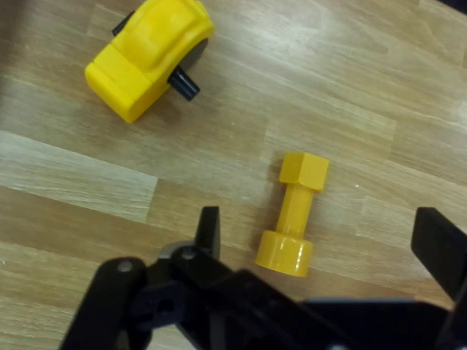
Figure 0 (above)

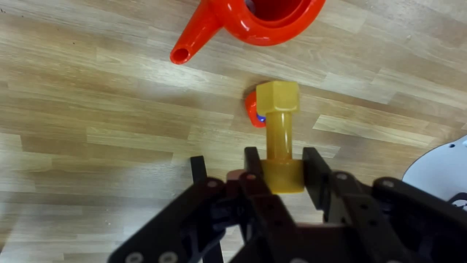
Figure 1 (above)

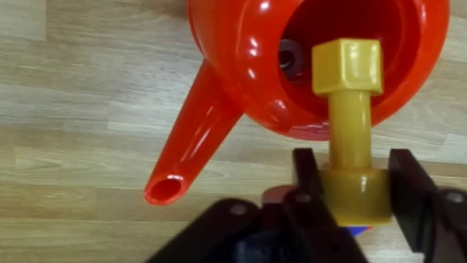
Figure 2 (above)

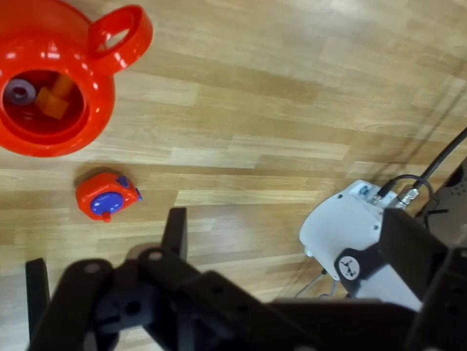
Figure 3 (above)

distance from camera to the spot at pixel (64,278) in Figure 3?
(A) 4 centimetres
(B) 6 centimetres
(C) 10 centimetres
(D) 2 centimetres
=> (C) 10 centimetres
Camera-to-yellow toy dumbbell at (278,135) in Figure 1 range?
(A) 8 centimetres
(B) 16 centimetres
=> (B) 16 centimetres
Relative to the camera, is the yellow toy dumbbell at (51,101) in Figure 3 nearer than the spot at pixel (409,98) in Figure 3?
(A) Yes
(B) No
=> (A) Yes
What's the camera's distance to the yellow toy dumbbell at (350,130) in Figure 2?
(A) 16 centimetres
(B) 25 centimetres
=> (A) 16 centimetres
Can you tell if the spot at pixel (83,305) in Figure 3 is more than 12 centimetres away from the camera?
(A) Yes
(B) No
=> (B) No
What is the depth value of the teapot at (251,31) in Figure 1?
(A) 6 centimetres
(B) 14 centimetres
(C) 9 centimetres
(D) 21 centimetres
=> (D) 21 centimetres
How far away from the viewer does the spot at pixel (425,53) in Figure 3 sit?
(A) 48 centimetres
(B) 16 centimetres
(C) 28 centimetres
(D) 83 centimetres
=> (A) 48 centimetres
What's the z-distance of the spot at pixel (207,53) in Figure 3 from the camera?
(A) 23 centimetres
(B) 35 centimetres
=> (B) 35 centimetres
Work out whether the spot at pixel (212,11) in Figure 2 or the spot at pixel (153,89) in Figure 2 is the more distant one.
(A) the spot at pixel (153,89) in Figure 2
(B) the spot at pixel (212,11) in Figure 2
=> (A) the spot at pixel (153,89) in Figure 2
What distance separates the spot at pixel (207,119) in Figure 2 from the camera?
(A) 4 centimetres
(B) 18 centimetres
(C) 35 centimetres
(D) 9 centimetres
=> (B) 18 centimetres
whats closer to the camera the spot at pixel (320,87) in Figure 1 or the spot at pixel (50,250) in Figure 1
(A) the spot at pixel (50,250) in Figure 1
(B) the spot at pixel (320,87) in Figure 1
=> (B) the spot at pixel (320,87) in Figure 1
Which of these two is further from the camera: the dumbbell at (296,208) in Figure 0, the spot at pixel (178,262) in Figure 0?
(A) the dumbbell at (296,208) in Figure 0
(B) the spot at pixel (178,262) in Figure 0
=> (A) the dumbbell at (296,208) in Figure 0
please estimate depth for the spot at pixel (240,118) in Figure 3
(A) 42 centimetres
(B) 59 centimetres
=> (A) 42 centimetres
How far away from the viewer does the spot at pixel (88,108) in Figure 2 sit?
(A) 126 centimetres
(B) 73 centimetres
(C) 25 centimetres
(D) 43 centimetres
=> (C) 25 centimetres
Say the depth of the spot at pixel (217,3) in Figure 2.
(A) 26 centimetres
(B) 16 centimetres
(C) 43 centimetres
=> (B) 16 centimetres
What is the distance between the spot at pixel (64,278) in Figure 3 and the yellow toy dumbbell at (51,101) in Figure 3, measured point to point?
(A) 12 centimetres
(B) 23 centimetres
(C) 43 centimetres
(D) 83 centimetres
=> (B) 23 centimetres
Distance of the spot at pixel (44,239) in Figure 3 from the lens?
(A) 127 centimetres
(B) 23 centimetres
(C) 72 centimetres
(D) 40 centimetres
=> (D) 40 centimetres
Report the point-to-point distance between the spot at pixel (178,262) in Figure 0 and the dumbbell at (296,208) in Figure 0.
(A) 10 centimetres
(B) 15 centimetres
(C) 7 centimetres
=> (A) 10 centimetres
